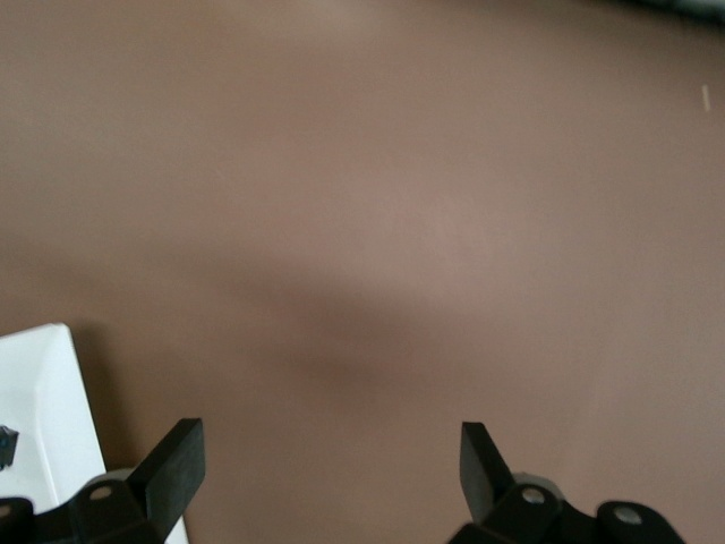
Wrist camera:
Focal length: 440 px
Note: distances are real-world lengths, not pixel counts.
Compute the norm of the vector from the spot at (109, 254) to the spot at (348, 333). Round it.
It's about 28 cm.
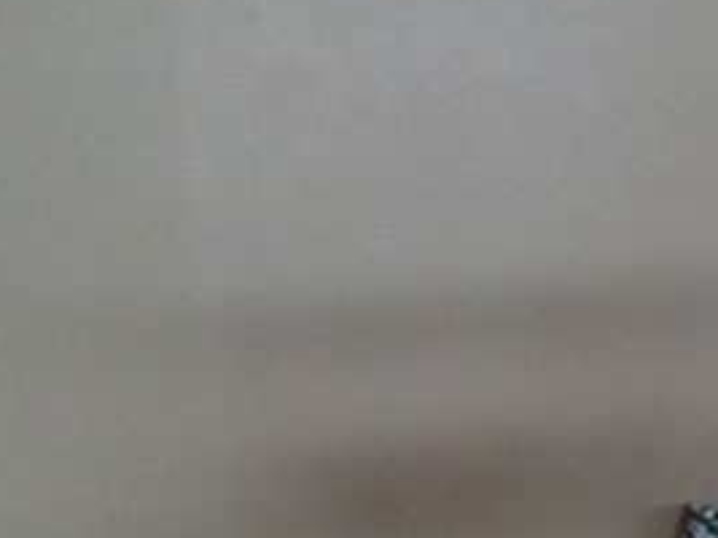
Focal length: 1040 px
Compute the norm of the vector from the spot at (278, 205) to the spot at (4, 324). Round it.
It's about 15 cm.
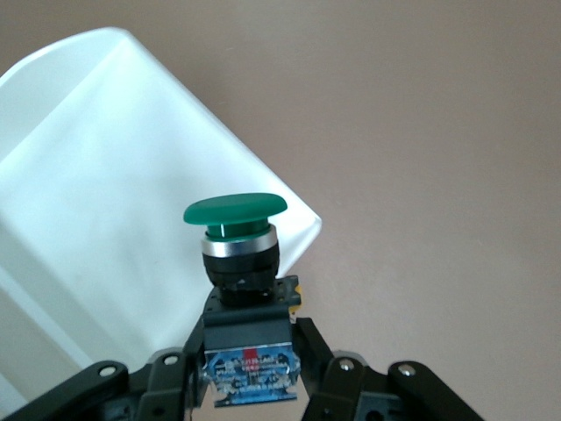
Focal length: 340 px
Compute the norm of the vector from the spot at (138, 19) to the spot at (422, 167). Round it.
It's about 37 cm.
